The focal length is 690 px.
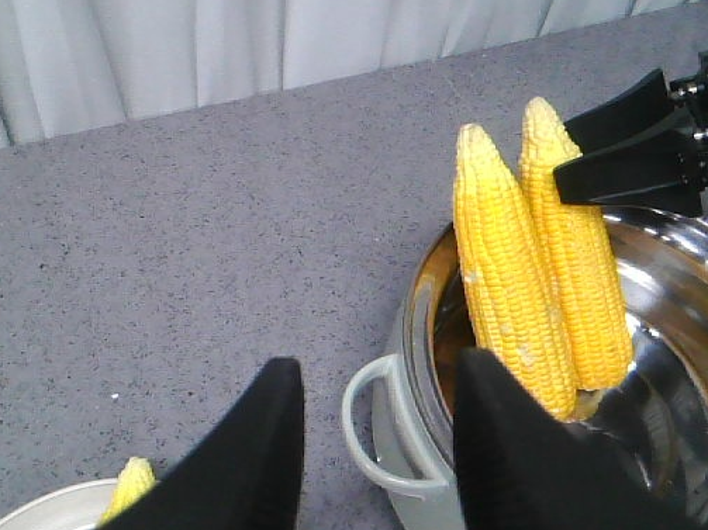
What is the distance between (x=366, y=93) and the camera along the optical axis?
680mm

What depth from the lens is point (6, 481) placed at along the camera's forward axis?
16.94 inches

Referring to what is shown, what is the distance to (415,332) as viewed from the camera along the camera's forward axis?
1.216 feet

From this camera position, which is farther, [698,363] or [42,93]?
[42,93]

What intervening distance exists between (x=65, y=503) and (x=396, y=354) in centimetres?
20.3

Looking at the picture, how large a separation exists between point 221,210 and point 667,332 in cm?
34.7

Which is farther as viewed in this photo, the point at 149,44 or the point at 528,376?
the point at 149,44

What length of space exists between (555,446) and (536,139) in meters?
0.329

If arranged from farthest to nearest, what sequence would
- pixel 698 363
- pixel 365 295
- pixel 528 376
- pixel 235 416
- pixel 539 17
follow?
pixel 539 17 > pixel 365 295 > pixel 698 363 > pixel 528 376 > pixel 235 416

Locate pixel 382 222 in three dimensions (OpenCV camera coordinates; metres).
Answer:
(0.024, -0.035, 0.578)

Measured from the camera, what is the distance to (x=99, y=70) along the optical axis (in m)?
0.566

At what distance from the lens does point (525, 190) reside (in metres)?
0.401

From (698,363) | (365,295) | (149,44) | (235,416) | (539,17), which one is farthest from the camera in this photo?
(539,17)

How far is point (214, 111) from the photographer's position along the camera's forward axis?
64.1cm

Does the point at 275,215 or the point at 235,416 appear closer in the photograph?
the point at 235,416

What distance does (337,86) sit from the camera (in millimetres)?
680

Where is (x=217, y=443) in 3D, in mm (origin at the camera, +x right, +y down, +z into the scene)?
(-17, 22, 89)

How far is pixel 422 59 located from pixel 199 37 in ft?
0.809

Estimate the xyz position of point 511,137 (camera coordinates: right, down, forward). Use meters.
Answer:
(0.153, -0.124, 0.666)

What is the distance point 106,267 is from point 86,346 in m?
0.067

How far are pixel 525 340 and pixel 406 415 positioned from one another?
0.084 metres

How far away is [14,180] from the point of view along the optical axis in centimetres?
56.6

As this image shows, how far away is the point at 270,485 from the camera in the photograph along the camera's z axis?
9.3 centimetres
